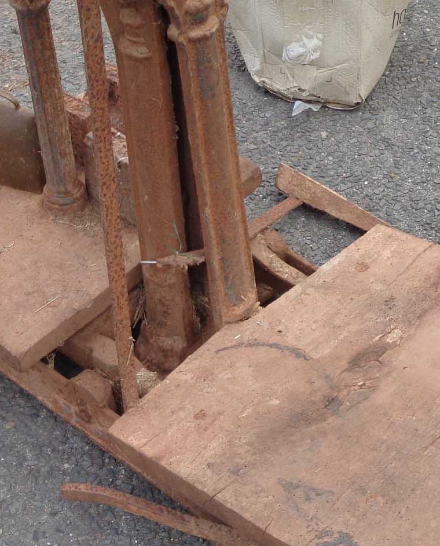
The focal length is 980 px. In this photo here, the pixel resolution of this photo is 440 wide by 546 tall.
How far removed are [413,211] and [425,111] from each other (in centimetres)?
62

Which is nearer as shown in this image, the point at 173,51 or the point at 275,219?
the point at 173,51

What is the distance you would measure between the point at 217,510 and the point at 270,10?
7.11 feet

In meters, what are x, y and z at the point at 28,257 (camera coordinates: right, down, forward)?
(-0.52, -0.04, 2.64)

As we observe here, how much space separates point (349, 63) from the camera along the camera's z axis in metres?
3.65

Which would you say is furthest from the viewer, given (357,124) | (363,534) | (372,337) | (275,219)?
(357,124)

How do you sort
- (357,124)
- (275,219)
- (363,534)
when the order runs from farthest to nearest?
(357,124)
(275,219)
(363,534)

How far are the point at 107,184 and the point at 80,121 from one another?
0.68 metres

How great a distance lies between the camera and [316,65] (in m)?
3.70

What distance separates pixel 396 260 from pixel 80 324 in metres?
0.83

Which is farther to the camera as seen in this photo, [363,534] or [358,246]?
[358,246]

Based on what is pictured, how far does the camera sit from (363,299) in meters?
2.42

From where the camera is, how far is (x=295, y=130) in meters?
3.73

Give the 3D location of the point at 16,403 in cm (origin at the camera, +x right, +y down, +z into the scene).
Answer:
(-59, 38, 282)

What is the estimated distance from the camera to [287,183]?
3282 millimetres

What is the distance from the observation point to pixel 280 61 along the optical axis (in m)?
3.76

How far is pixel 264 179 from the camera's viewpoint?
3.51m

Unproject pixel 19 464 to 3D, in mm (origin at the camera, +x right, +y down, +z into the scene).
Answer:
(-543, 519, 2664)

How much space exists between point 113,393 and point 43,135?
72 cm

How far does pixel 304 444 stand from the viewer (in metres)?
2.09

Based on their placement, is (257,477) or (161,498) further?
(161,498)

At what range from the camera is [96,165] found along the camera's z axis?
261 cm

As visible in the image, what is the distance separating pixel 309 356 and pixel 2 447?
3.17 ft
